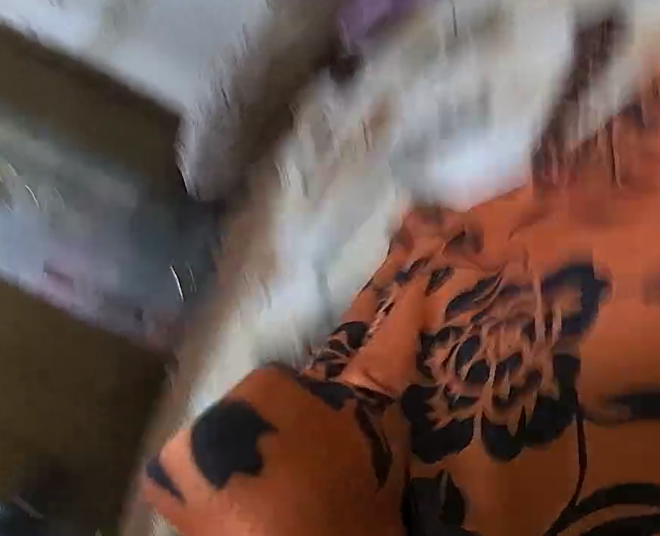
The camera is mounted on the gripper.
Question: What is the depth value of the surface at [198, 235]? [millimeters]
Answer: 1132

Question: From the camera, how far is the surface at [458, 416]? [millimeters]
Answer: 129

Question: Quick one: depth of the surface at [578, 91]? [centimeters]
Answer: 27.4

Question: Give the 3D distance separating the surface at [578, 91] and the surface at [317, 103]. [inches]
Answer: 18.5

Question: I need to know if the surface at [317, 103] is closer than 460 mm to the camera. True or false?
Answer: False.

